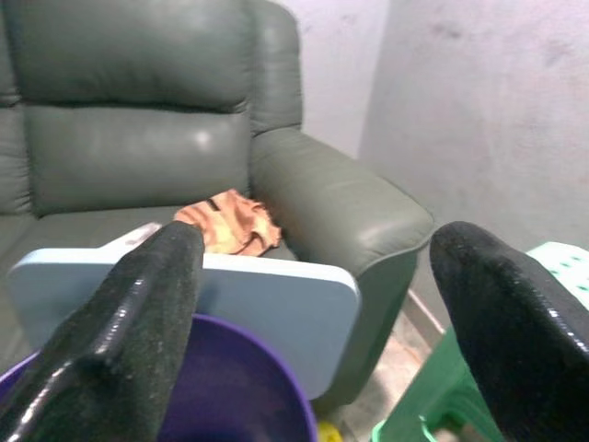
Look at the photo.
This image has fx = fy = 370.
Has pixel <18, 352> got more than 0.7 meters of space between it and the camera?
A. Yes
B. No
B
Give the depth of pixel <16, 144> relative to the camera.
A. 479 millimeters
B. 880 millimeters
B
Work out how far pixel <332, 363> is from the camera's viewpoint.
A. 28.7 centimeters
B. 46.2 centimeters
B
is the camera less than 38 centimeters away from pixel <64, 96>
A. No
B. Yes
A
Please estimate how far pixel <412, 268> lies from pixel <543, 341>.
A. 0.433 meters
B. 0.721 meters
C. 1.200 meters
B
